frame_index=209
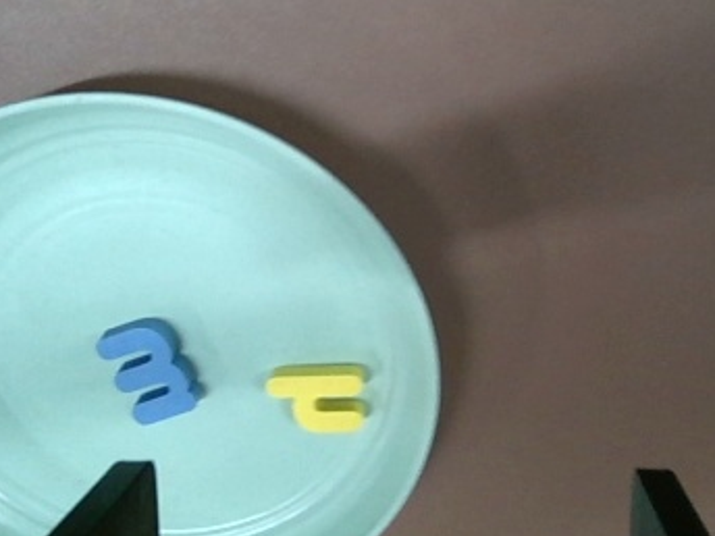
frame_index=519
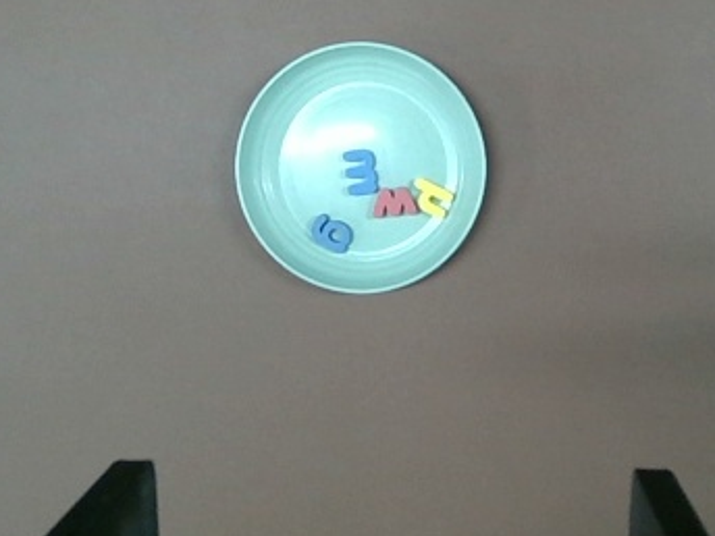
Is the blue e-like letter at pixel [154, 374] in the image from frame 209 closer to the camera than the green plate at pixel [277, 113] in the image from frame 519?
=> yes
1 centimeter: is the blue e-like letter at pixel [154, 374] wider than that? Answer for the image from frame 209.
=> yes
